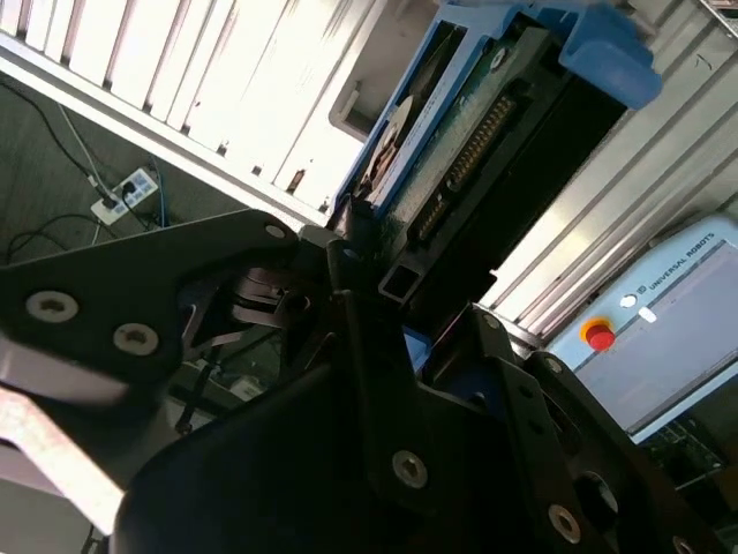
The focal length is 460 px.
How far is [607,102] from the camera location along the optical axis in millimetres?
94

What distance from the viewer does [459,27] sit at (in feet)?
0.519

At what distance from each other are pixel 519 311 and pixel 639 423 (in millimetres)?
247

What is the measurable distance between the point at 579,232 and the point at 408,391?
1.616 ft

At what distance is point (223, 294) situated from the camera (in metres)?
0.103

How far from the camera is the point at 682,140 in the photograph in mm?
452

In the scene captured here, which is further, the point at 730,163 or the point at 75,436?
the point at 730,163

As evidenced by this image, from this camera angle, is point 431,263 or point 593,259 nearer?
point 431,263

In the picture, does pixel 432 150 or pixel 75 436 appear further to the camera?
pixel 432 150

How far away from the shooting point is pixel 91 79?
0.436 m

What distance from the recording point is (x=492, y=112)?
10.2cm

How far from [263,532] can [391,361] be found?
0.037 meters

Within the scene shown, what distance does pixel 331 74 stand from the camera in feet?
1.404

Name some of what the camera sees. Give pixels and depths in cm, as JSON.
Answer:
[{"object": "disk", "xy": [461, 128], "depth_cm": 11.4}, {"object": "red stop button", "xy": [597, 335], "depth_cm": 51.2}]

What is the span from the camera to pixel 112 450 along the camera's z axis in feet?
0.205

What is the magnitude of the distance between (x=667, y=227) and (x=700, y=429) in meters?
1.779

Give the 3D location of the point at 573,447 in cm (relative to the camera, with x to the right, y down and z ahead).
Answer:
(4.7, 3.9, 10.3)

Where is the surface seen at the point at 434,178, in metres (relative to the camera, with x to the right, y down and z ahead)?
(0.017, -0.024, 0.116)
